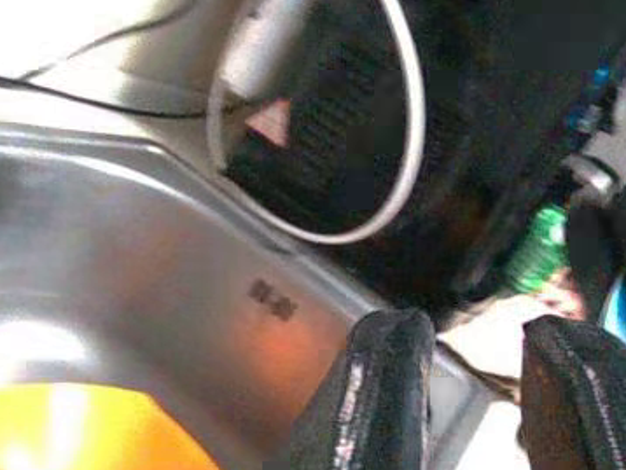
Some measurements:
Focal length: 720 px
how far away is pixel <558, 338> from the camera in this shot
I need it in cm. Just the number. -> 8.4
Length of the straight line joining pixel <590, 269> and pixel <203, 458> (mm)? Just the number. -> 442
